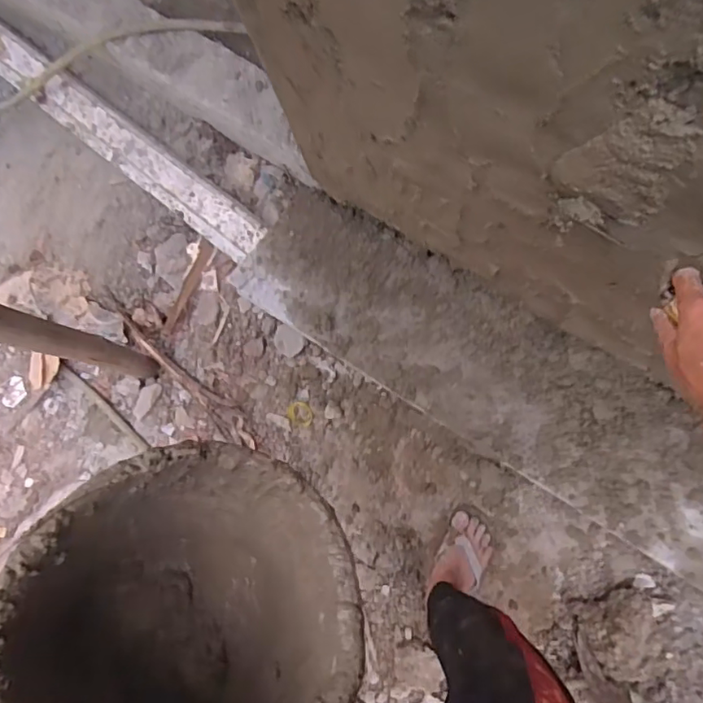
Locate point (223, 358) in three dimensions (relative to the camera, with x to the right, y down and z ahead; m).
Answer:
(-0.307, 0.017, 1.335)

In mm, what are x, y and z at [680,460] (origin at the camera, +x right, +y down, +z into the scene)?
(655, 216, 1108)

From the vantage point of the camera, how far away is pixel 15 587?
421 mm

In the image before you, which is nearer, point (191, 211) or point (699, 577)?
point (699, 577)

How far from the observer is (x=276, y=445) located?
4.393 feet

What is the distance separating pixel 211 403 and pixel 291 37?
34.83 inches

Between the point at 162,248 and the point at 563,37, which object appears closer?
the point at 563,37

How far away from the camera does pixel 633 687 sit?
124.9cm

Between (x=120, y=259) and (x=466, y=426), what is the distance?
0.958 meters

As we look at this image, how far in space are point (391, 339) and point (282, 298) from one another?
0.255 m

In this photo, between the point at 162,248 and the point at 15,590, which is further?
the point at 162,248

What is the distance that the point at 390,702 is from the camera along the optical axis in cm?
124.8

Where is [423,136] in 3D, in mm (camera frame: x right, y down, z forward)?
(89, -267, 691)

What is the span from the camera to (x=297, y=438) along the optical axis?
52.30 inches

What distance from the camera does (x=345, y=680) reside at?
489 millimetres

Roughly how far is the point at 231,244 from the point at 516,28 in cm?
94.8

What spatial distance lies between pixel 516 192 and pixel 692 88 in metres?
0.281

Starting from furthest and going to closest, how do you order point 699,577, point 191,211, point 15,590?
1. point 191,211
2. point 699,577
3. point 15,590

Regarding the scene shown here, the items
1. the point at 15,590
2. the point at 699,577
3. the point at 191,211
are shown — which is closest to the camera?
the point at 15,590

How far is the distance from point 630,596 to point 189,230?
4.183 feet

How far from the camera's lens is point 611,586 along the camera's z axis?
120.8cm

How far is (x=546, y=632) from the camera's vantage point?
4.025ft

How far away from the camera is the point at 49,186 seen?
1449 millimetres
